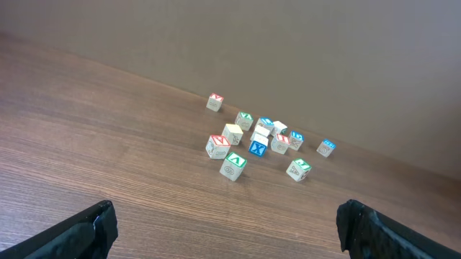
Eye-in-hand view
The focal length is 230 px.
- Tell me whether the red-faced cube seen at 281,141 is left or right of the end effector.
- right
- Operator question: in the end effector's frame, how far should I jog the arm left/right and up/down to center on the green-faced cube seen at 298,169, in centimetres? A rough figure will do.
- 13 cm right / 19 cm down
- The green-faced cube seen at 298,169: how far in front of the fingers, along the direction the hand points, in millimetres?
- 294 mm
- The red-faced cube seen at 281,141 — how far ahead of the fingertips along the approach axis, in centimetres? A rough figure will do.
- 37 cm
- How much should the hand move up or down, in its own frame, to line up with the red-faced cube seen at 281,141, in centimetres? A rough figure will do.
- 17 cm down
